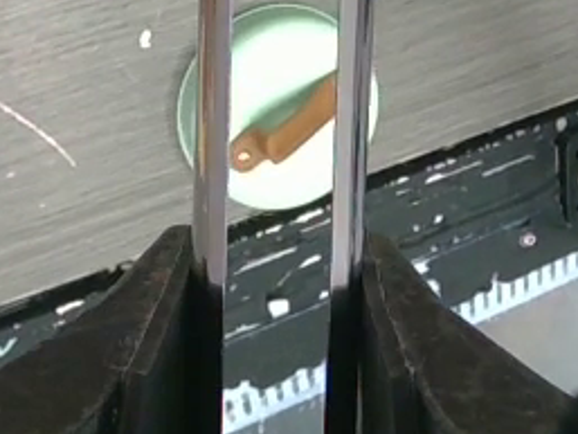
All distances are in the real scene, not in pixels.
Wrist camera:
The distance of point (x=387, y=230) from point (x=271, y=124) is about 12.9 cm.
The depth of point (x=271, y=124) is 44.7 cm.
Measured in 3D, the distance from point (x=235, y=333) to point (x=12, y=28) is 22.0 cm.
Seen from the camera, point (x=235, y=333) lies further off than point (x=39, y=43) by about 11.5 cm.
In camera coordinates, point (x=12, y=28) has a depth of 40.0 cm.
